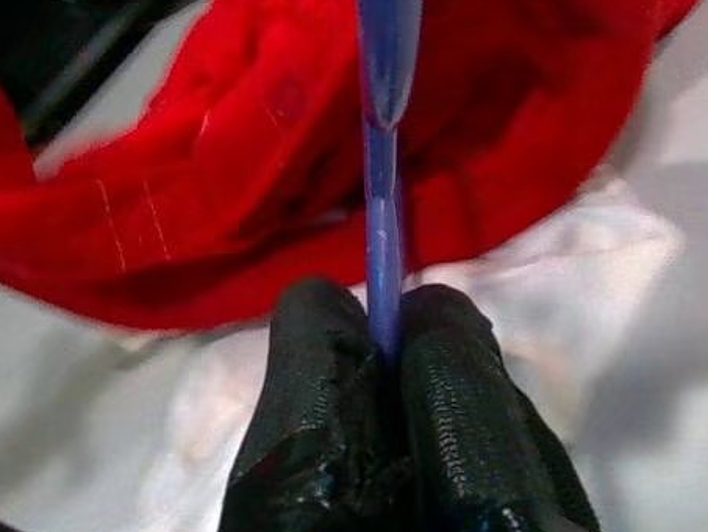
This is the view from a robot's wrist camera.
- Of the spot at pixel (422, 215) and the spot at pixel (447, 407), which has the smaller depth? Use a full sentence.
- In this photo, of the spot at pixel (422, 215) and the spot at pixel (447, 407), the one closer to the camera is the spot at pixel (447, 407).
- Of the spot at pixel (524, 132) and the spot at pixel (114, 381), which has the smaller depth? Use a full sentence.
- In this photo, of the spot at pixel (524, 132) and the spot at pixel (114, 381), the one closer to the camera is the spot at pixel (524, 132).
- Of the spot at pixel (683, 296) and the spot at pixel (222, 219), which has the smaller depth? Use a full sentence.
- In this photo, of the spot at pixel (683, 296) and the spot at pixel (222, 219), the one closer to the camera is the spot at pixel (683, 296).
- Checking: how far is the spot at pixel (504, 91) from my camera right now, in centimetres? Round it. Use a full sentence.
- The photo places the spot at pixel (504, 91) at a depth of 21 centimeters.
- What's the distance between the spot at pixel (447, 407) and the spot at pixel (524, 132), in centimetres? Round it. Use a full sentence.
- The distance from the spot at pixel (447, 407) to the spot at pixel (524, 132) is 17 centimeters.
